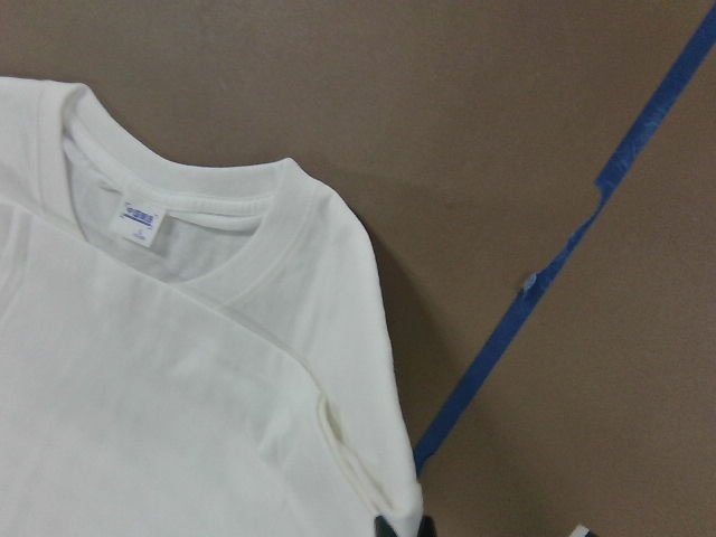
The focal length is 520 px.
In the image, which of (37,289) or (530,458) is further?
(37,289)

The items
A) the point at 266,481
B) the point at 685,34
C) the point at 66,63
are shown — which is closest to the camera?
the point at 685,34

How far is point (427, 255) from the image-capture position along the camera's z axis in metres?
0.270

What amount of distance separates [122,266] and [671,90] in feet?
1.015

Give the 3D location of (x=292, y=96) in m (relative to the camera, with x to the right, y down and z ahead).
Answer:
(-0.037, -0.094, 0.287)

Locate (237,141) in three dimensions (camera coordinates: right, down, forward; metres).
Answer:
(-0.069, -0.071, 0.295)

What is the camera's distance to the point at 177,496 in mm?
308

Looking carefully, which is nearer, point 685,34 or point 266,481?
point 685,34

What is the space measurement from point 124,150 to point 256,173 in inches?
3.42

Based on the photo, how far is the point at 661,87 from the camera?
243 millimetres

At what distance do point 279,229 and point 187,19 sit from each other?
0.449ft

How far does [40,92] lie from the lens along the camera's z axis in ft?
1.054

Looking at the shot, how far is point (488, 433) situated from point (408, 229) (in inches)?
4.44

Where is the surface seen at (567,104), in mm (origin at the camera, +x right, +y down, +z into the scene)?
(102, -79, 252)

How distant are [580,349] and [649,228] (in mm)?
66

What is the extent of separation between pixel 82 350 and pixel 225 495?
126 millimetres

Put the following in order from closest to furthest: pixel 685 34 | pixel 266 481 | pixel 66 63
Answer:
1. pixel 685 34
2. pixel 266 481
3. pixel 66 63

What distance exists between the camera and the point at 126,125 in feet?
1.018

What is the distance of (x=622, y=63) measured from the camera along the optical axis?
0.246 m

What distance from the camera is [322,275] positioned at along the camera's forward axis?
0.277 m

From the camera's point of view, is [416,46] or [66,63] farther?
[66,63]

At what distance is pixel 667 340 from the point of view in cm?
24.6

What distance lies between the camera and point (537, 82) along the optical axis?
0.256 m
